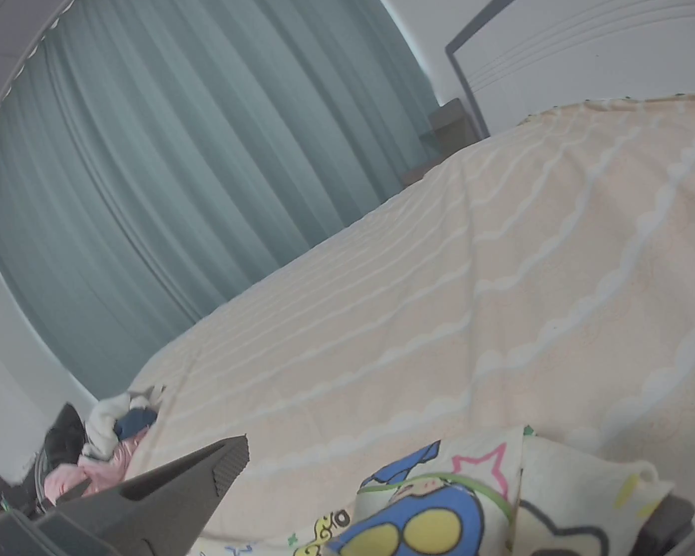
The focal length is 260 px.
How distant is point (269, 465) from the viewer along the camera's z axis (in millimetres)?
192

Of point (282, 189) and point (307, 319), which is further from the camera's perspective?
point (282, 189)

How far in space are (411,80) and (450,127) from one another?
0.375 m

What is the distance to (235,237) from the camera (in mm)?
1282

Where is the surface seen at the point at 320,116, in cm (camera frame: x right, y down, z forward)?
(-13.0, -75.5, 112.2)

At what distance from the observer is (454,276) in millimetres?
271

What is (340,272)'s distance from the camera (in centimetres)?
54.5

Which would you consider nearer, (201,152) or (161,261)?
(201,152)

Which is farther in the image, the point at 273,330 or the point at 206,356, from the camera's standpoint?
the point at 206,356

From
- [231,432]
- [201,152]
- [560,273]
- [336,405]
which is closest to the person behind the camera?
[560,273]

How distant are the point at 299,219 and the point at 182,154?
0.691 meters

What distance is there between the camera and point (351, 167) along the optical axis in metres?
1.220

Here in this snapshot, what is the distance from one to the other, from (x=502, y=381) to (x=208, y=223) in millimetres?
1418

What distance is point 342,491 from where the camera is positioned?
13.7 centimetres

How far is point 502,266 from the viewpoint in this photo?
0.713 ft

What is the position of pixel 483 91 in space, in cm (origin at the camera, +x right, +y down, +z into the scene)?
(46.5, -68.0, 74.7)

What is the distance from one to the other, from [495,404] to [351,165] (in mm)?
1259

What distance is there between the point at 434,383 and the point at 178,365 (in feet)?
2.711

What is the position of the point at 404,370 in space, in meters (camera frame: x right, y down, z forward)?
(0.048, 0.078, 0.206)

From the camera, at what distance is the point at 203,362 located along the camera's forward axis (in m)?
0.583

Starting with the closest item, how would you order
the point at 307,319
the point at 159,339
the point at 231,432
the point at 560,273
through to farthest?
the point at 560,273, the point at 231,432, the point at 307,319, the point at 159,339

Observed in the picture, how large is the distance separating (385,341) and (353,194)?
1.121m

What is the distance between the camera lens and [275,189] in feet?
4.008
